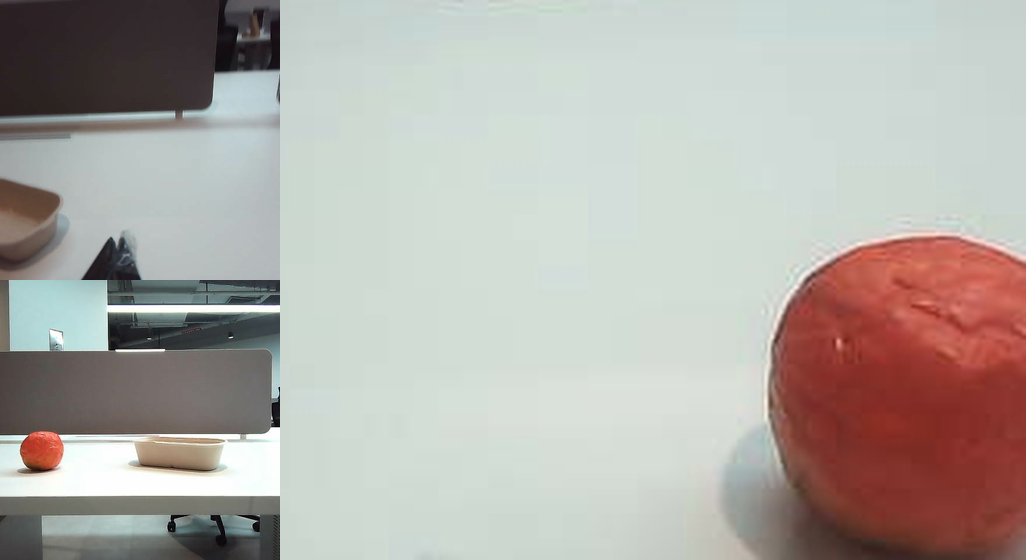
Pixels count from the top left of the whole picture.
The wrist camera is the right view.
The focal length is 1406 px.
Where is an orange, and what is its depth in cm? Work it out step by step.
Position in the image: (931, 393)
Edges: (934, 235), (934, 555)
Apparent size = 555 - 235 = 320 px
Actual size ≈ 7.2 cm
Depth = focal length · actual size / apparent size = 1406 · 7.2 / 320 = 31.6 cm
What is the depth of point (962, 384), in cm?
29.8
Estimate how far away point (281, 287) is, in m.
0.46
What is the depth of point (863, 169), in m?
0.51
